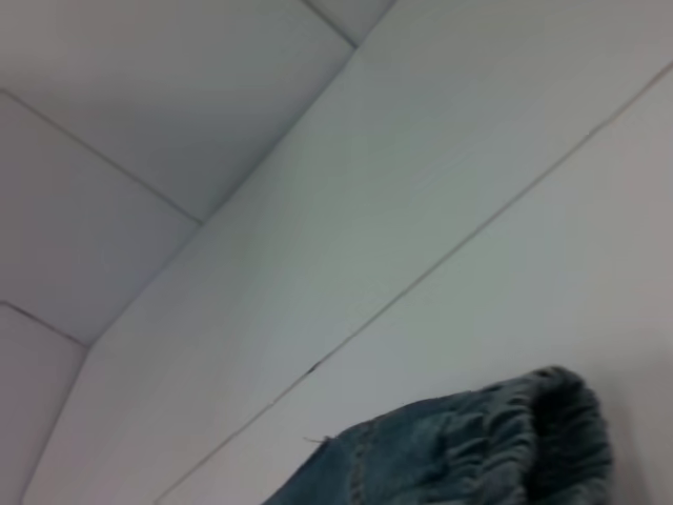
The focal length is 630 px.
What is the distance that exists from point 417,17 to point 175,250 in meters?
0.568

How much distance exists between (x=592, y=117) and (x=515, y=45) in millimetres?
165

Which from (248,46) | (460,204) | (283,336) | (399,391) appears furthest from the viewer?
(248,46)

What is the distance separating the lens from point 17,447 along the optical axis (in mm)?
1018

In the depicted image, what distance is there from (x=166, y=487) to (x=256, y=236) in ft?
1.089

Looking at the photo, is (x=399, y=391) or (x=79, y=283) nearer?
(x=399, y=391)

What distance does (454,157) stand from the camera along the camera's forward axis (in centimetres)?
48.5

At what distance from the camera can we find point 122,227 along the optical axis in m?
1.060

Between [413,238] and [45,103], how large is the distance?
0.704m

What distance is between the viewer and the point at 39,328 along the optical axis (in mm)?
1169

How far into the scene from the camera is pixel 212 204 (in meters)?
1.039

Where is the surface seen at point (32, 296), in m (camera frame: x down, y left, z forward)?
(0.074, 0.548, 1.135)

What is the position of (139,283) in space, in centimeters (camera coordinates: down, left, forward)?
(5.2, 35.9, 112.9)

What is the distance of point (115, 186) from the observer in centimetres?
101.4

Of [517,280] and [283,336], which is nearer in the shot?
[517,280]

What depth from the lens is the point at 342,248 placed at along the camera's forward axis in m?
0.560

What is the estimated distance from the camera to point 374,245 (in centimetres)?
50.9

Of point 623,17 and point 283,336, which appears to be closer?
point 623,17

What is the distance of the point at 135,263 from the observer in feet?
3.615

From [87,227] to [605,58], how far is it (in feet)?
2.895

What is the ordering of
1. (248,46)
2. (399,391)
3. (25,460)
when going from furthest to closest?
(25,460) → (248,46) → (399,391)

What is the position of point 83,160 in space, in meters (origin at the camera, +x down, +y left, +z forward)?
(-0.144, 0.398, 0.987)

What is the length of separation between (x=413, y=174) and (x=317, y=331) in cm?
15.3
